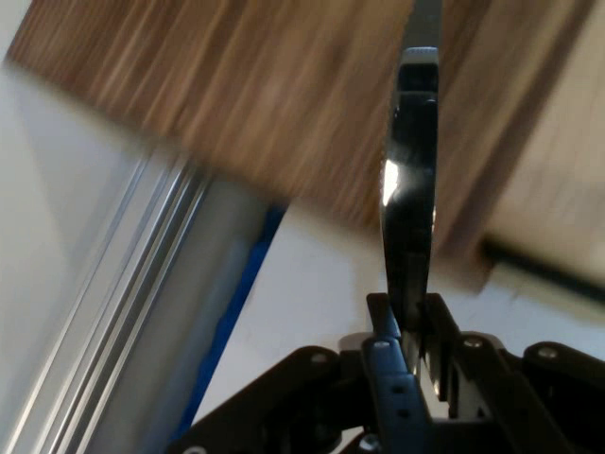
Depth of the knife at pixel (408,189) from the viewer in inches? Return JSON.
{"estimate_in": 5.8}

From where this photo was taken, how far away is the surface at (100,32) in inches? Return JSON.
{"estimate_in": 17.6}

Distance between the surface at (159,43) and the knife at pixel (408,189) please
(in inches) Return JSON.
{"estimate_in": 12.9}

